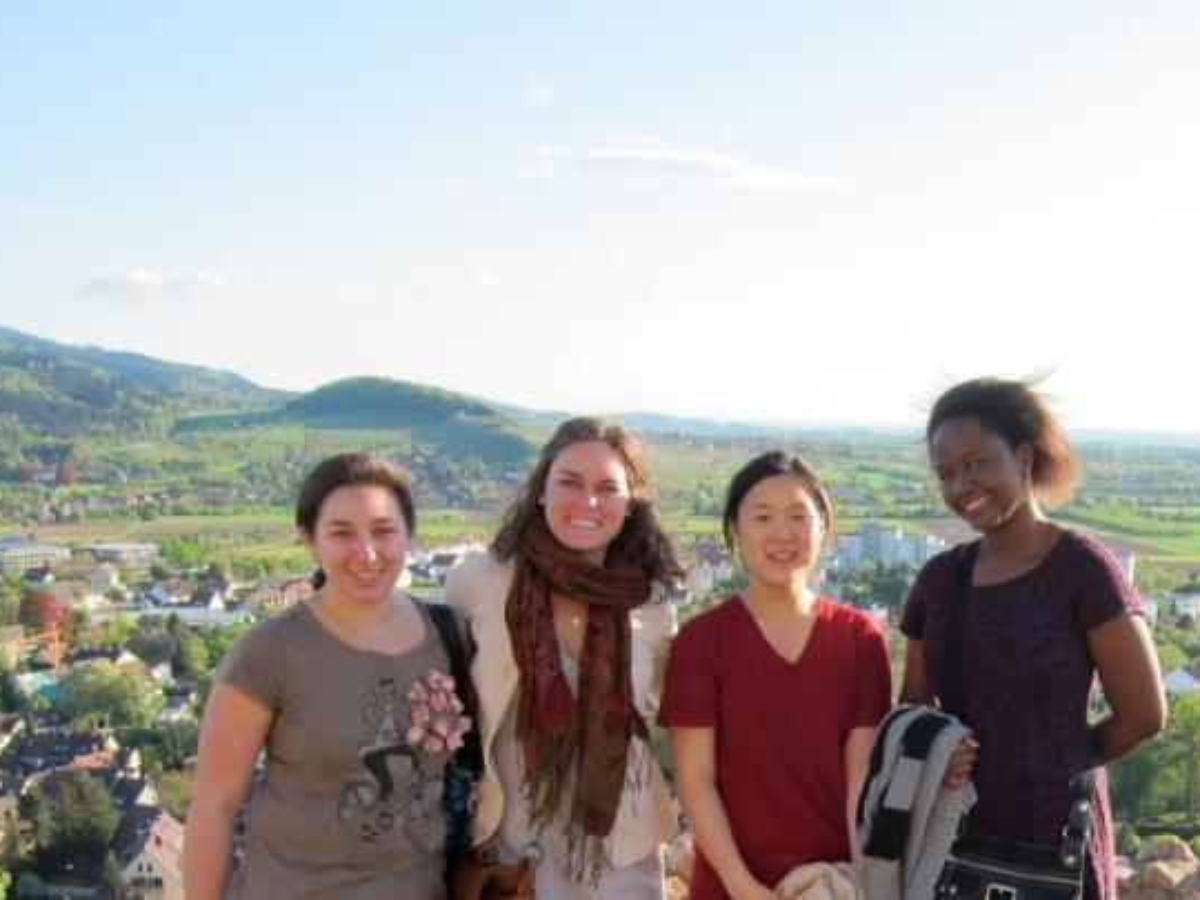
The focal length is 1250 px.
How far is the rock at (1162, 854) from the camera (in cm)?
533.2
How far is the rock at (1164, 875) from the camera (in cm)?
491.4
